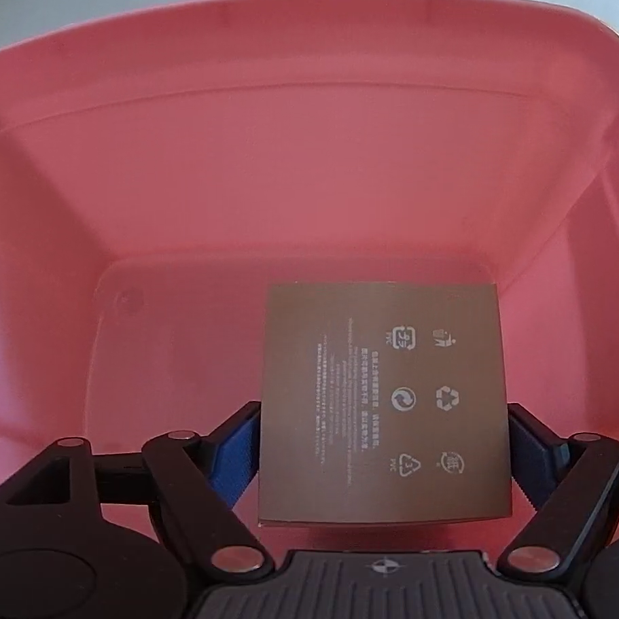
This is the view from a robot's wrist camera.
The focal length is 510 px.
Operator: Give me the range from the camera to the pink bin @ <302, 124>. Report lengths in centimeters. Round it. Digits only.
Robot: 18
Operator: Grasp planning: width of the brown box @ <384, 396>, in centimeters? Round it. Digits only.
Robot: 6
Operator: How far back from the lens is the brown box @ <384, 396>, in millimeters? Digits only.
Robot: 125
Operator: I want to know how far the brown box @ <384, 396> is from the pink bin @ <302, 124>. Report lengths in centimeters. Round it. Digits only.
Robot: 11
